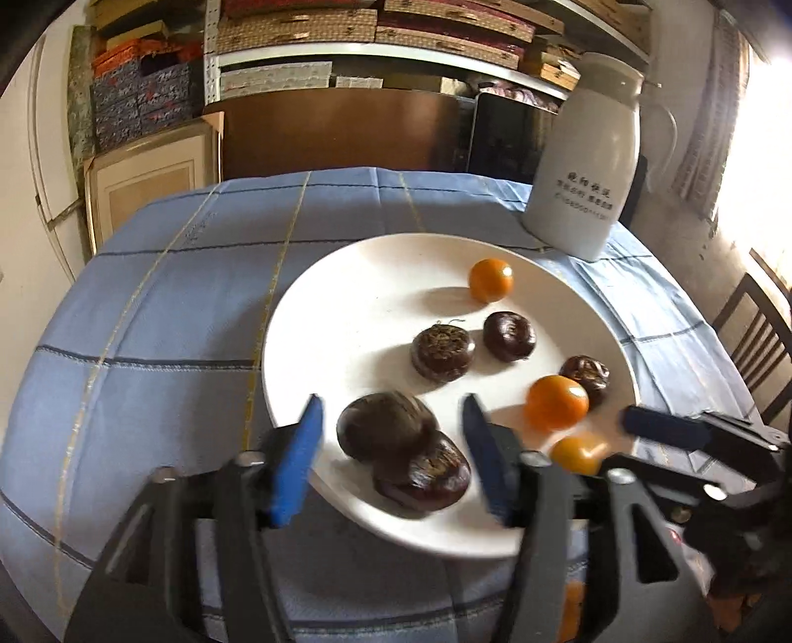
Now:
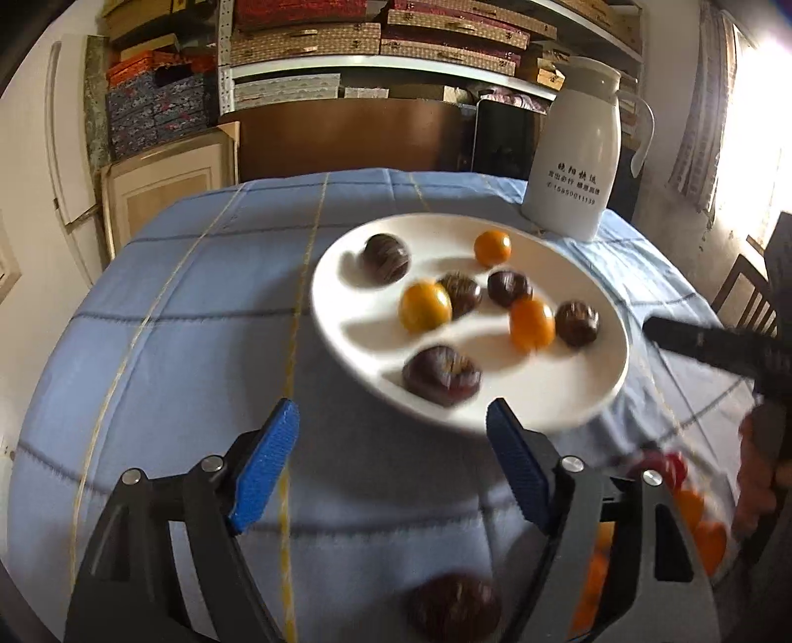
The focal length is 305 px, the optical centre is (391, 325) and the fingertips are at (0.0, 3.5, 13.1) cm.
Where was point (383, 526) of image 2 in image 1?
[349, 624]
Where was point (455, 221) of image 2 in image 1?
[449, 242]
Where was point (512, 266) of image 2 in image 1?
[512, 302]
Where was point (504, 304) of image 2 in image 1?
[503, 358]
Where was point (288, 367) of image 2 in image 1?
[244, 439]
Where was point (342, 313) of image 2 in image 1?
[305, 367]
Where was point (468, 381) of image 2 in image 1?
[452, 484]
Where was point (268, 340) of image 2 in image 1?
[223, 400]
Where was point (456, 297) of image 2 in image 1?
[445, 357]
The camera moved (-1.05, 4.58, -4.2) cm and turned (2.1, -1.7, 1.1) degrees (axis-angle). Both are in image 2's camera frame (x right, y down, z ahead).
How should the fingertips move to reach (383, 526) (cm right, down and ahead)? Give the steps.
In image 1: (349, 624)
Lens distortion: too large to triangulate
Depth ≈ 12.9 cm
Right of the camera ≈ -0.4 cm
Down from the camera ≈ 10.1 cm
Offset = (right, down, depth) - fingertips = (-0.4, 10.1, 12.9) - (0.0, 3.5, 13.1) = (-0.4, 6.6, -0.2) cm
Between the fingers? no
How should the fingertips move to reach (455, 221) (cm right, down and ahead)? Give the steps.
In image 1: (449, 242)
Lens distortion: too large to triangulate
Depth ≈ 31.4 cm
Right of the camera ≈ 7.0 cm
Down from the camera ≈ -11.4 cm
Offset = (right, down, depth) - fingertips = (7.0, -11.4, 31.4) - (0.0, 3.5, 13.1) = (7.0, -14.9, 18.3) cm
Between the fingers? no
